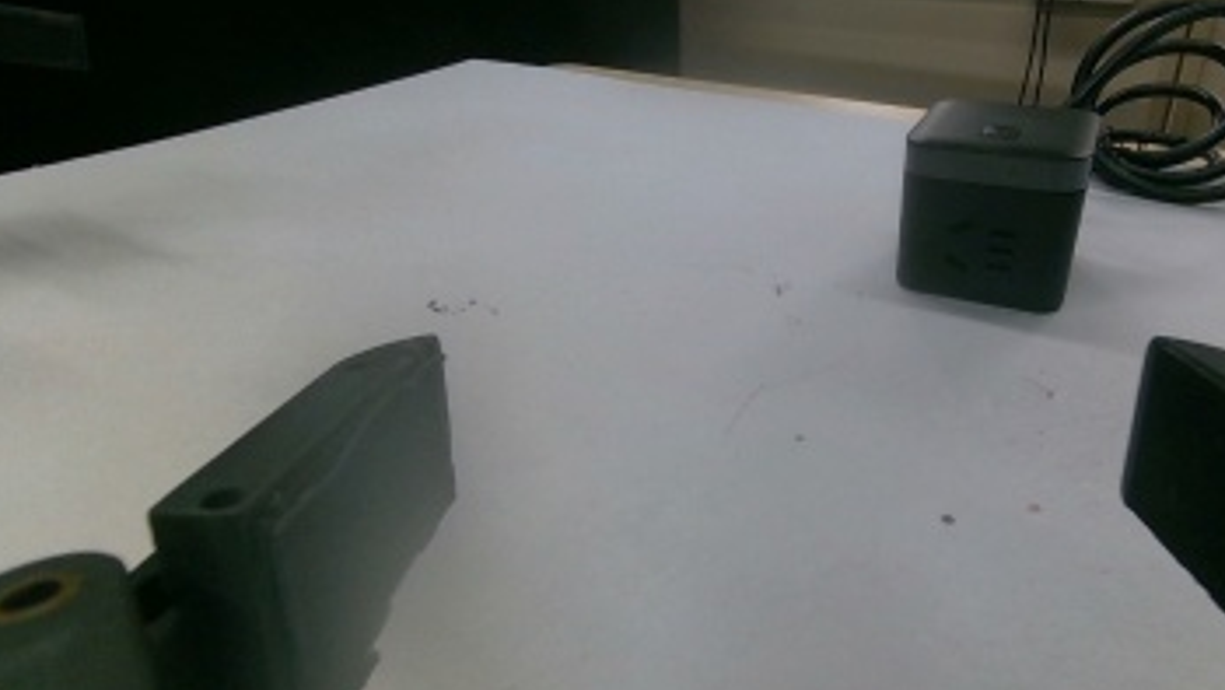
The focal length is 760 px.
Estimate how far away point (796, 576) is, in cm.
17.0
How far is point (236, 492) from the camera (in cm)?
6.2
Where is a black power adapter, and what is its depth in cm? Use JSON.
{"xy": [999, 152], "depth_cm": 24.5}
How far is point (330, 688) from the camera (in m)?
0.066
